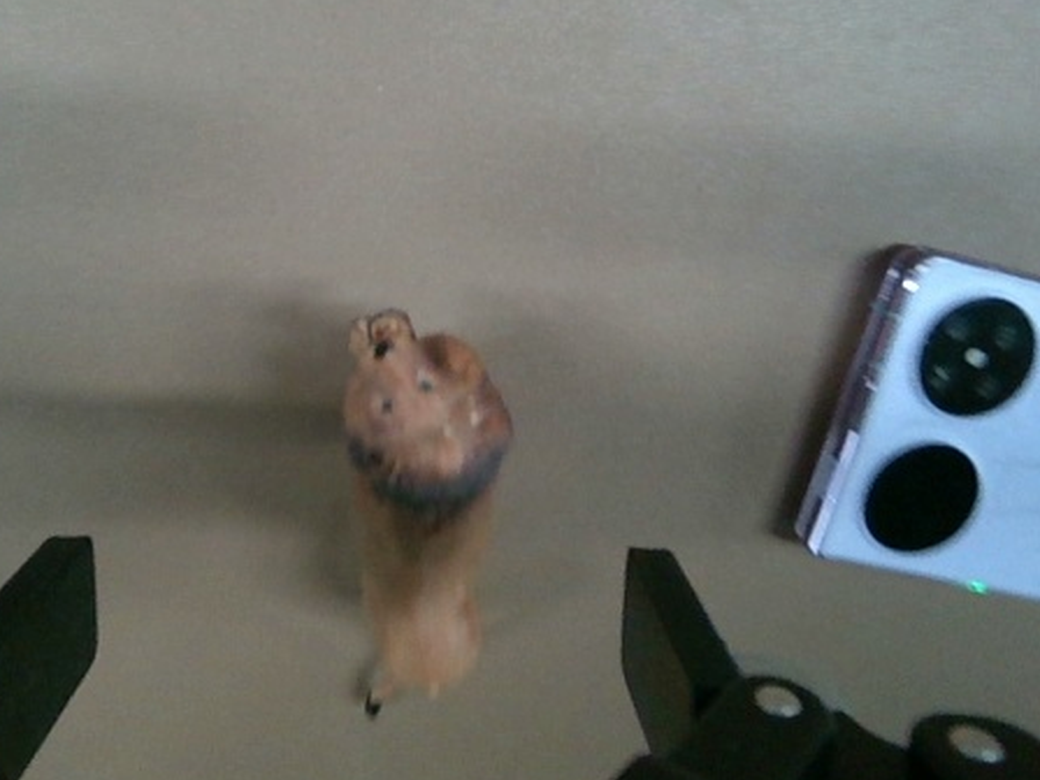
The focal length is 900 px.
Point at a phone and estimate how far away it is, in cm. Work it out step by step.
Position in the image: (992, 407)
Edges: (934, 576), (1034, 276)
Apparent span = √((1034 − 934)² + (576 − 276)²) = 316 px
Actual span ≈ 8.2 cm
Depth = focal length × actual span / apparent span = 900 × 8.2 / 316 = 23.4 cm
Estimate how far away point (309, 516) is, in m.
0.239
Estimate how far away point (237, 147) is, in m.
0.219
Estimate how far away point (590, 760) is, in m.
0.258
